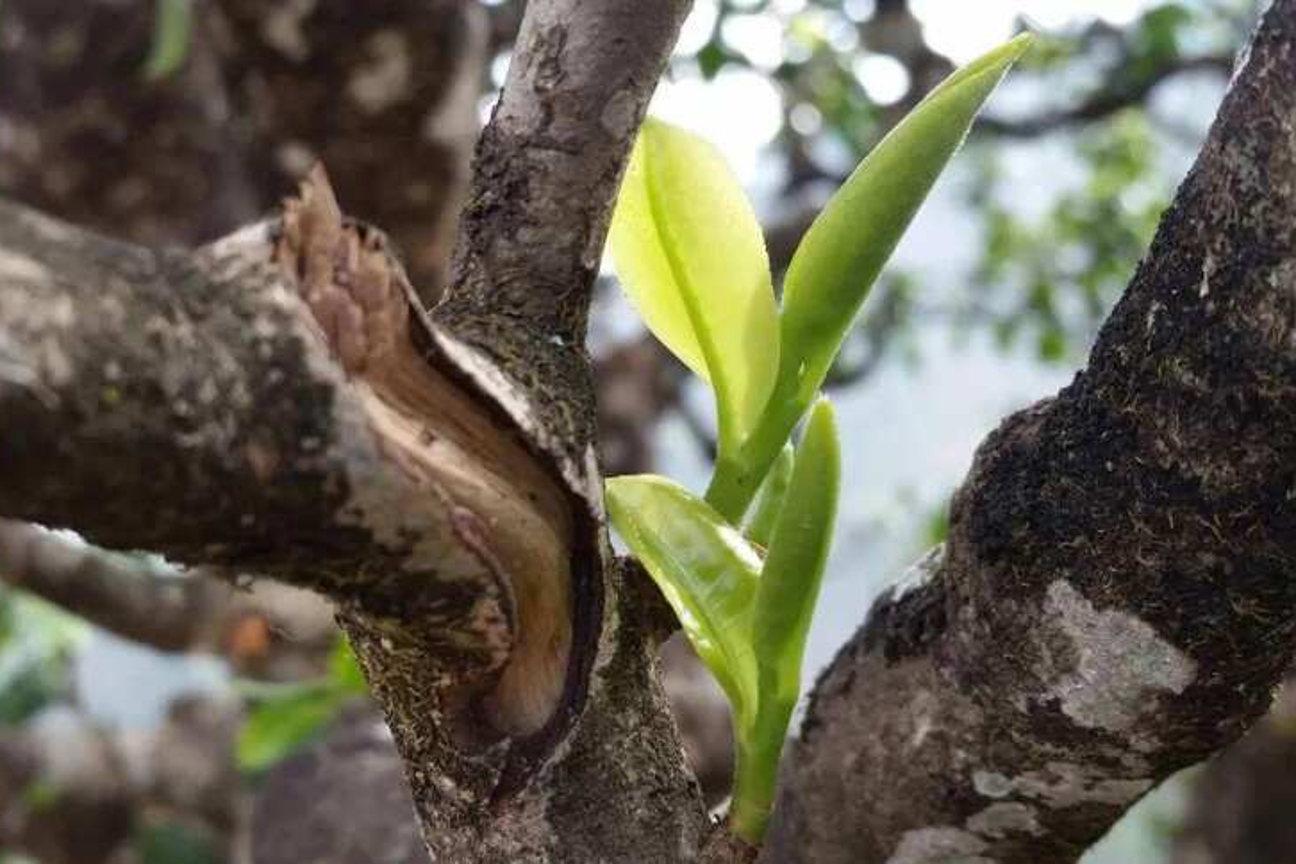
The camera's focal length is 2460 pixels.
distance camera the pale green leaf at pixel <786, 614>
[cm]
25.8 cm.
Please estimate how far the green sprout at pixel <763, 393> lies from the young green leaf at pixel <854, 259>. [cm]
1.8 cm.
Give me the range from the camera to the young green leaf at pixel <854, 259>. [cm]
25.7 cm.
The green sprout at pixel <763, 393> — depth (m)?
0.266 m.
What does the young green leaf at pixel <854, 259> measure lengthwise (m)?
0.059 m.
